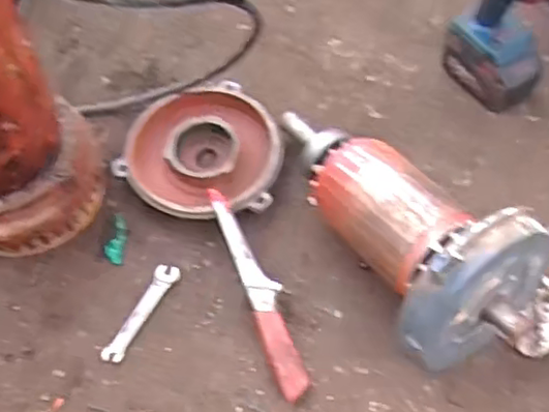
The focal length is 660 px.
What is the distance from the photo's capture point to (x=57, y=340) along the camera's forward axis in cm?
71.6

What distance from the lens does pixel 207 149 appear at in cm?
81.7

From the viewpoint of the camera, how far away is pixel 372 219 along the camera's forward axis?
2.154ft

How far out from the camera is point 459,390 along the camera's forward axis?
0.676m

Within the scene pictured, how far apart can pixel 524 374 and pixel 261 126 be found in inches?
15.97

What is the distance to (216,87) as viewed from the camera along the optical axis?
0.832 metres

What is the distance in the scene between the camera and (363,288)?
730 mm

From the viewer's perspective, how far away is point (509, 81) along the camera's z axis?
32.08 inches

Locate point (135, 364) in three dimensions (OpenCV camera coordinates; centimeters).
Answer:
(-14.5, 16.6, 70.2)

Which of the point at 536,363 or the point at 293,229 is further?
the point at 293,229

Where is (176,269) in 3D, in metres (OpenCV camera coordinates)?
(-0.110, 0.071, 0.746)

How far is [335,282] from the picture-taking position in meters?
0.740

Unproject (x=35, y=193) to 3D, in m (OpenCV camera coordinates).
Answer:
(-0.241, -0.013, 0.681)

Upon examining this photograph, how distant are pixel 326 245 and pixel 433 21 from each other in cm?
39.3

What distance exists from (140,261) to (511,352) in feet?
1.359

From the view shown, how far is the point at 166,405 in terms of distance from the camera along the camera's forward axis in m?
0.682

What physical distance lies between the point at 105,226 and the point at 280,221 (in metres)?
0.201

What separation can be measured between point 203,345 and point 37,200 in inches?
8.92

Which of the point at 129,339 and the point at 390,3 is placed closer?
the point at 129,339

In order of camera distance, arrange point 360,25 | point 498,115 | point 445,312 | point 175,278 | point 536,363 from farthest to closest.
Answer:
point 360,25
point 498,115
point 175,278
point 536,363
point 445,312

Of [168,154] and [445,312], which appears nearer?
[445,312]

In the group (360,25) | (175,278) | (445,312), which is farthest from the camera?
(360,25)

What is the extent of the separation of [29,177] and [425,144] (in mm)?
462
